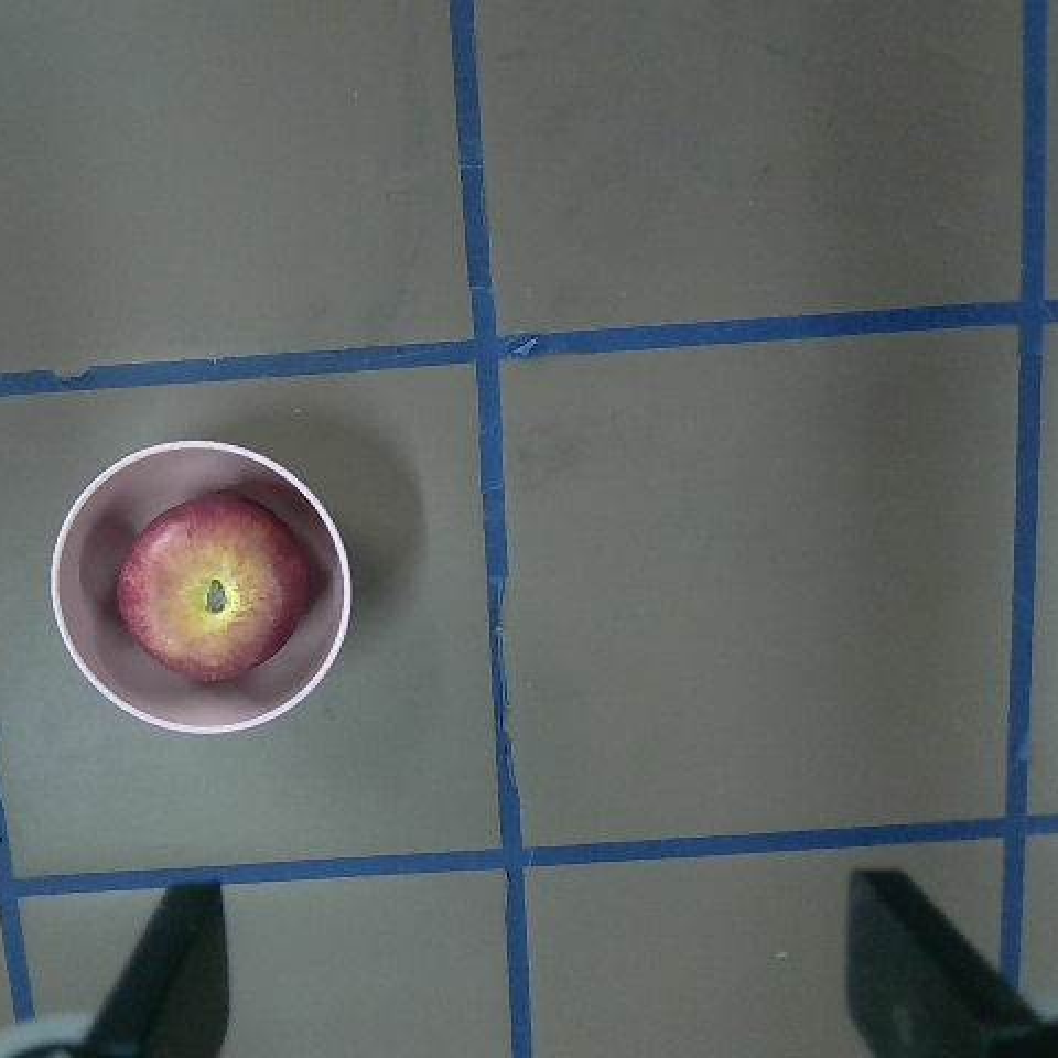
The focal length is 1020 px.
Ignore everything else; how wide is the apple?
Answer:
72 mm
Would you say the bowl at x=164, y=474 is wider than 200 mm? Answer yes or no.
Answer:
no
